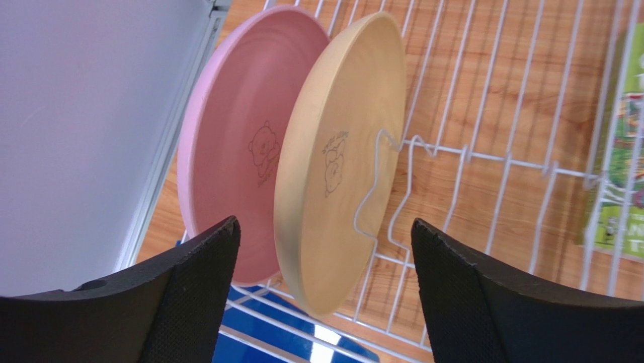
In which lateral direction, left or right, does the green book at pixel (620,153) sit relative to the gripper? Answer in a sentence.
That's right.

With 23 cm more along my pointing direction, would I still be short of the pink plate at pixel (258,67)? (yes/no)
no

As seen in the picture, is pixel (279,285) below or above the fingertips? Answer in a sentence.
In the picture, pixel (279,285) is below the fingertips.

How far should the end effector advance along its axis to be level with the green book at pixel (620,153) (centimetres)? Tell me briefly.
About 10.7 cm, forward only.

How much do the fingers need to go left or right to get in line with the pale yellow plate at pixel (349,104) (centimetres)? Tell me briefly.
About 1.6 cm right.

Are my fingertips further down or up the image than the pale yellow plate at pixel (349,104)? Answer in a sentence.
The fingertips are further down in the image.

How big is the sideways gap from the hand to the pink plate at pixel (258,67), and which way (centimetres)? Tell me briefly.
Close to 4.6 cm left.

